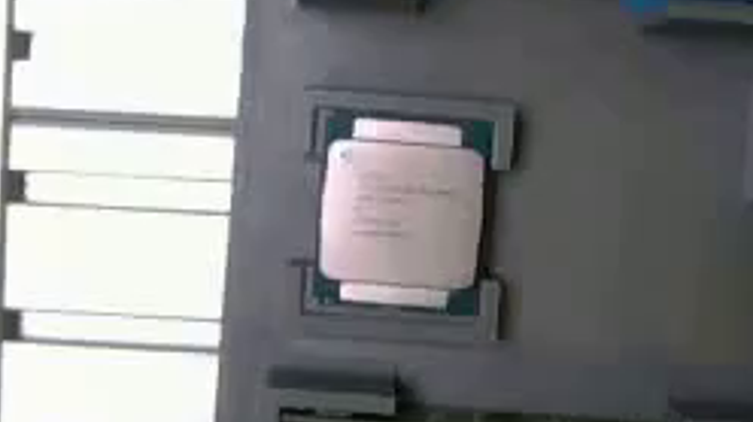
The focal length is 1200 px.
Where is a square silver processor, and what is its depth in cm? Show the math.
Location: (399, 232)
Edge pixels: (393, 301), (408, 141)
Size in the image = sqrt((408 - 393)^2 + (301 - 141)^2) = 161 px
Actual size: about 4.3 cm
Distance from the camera = focal length * actual size / size in the image = 1200 * 4.3 / 161 = 32.0 cm
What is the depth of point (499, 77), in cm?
32.8
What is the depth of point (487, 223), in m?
0.33
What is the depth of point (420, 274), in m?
0.32
